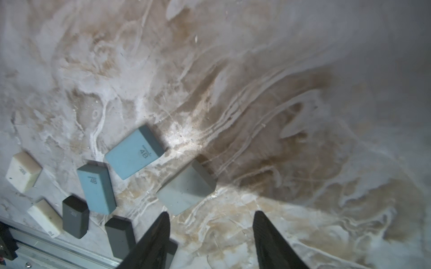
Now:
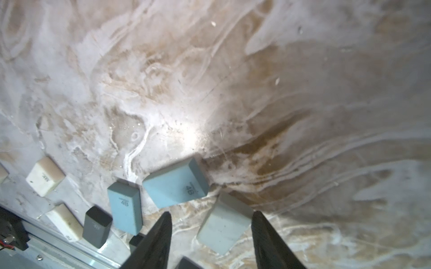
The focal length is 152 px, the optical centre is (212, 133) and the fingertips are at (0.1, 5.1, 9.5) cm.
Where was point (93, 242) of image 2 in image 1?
[73, 233]
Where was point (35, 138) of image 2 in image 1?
[11, 134]
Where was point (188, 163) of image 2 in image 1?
[139, 128]
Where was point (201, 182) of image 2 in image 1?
[153, 145]
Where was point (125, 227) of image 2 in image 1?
[98, 208]
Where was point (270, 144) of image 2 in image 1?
[203, 98]
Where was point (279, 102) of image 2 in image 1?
[202, 57]
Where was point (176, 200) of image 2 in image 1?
[136, 167]
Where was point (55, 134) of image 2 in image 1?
[28, 126]
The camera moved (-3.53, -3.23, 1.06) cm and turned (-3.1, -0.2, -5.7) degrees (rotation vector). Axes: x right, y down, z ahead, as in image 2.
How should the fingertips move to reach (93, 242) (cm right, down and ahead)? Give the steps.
In image 1: (73, 233)
Lens distortion: small
Corrected for the turn = (73, 233) rotated by (3.1, 0.2, 5.7) degrees = (70, 208)
Shift in y = 208 - 242 = -34 px
Pixels from centre = 208 - 133 = 75 px
Depth = (focal length · move down - pixels from centre · move ahead) / shift = (152 · (-3.23) - 75 · 1.06) / (-34) = (-490.96 - 79.5) / (-34) = -570.46 / (-34) = 16.8 cm
Right of the camera ≈ -13.2 cm
Down from the camera ≈ 11.3 cm
Offset = (right, down, depth) - fingertips = (-13.2, 11.3, 16.8) - (0.1, 5.1, 9.5) = (-13.3, 6.2, 7.3) cm
Between the fingers? no
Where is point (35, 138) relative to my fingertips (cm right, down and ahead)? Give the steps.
In image 1: (11, 134)
Lens distortion: small
Corrected for the turn = (11, 134) rotated by (3.1, 0.2, 5.7) degrees = (13, 106)
Shift in y = 106 - 138 = -32 px
Pixels from centre = 106 - 133 = -27 px
Depth = (focal length · move down - pixels from centre · move ahead) / shift = (152 · (-3.23) - (-27) · 1.06) / (-32) = (-490.96 - (-28.62)) / (-32) = -462.34 / (-32) = 14.4 cm
Right of the camera ≈ -16.9 cm
Down from the camera ≈ 0.4 cm
Offset = (right, down, depth) - fingertips = (-16.9, 0.4, 14.4) - (0.1, 5.1, 9.5) = (-17.0, -4.7, 4.9) cm
Between the fingers? no
